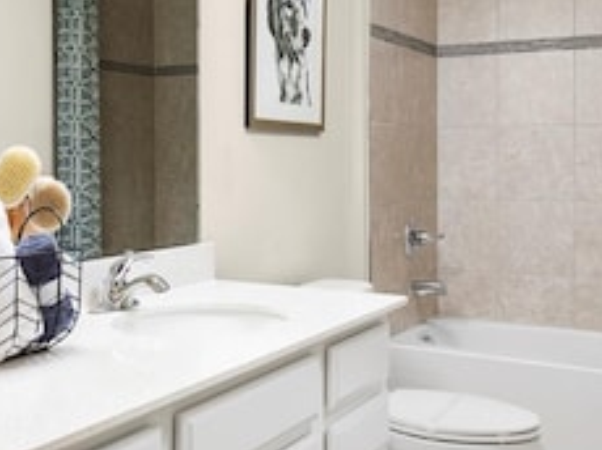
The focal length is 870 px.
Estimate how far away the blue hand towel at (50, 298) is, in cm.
146.1
